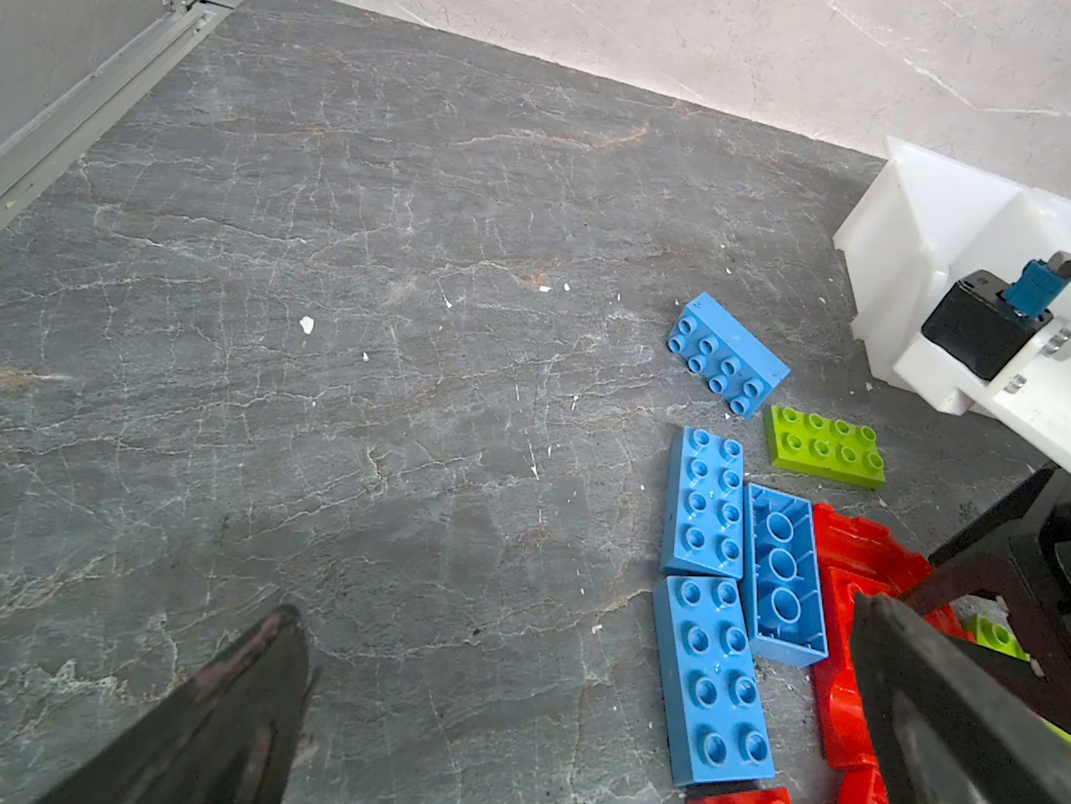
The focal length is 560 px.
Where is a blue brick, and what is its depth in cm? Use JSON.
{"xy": [718, 740], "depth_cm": 19.8}
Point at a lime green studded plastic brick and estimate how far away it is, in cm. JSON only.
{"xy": [813, 445], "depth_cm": 30.2}
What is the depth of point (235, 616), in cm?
20.1
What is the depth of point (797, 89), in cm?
56.0
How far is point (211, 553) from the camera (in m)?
0.211
